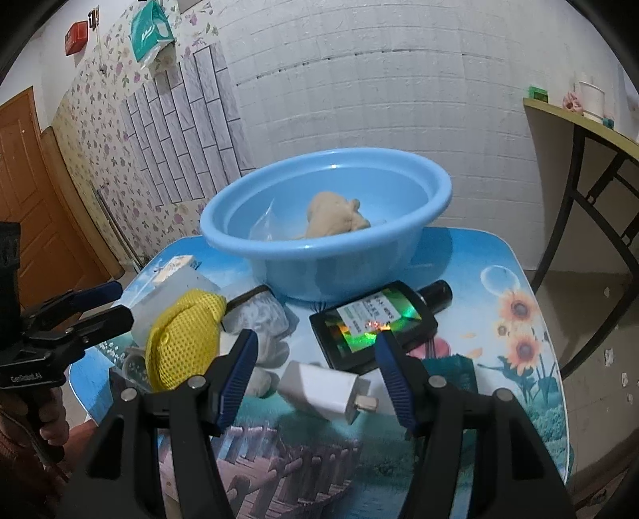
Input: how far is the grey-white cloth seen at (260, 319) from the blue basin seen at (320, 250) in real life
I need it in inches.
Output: My estimate is 3.5 inches.
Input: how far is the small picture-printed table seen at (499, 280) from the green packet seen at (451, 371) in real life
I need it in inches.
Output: My estimate is 5.1 inches.
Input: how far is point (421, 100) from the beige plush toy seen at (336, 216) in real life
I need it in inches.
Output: My estimate is 23.9 inches.
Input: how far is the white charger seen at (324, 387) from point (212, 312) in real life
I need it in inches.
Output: My estimate is 4.2 inches.
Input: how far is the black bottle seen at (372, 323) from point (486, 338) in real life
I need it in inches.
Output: My estimate is 4.1 inches.
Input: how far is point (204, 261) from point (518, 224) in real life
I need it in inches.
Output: My estimate is 37.2 inches.
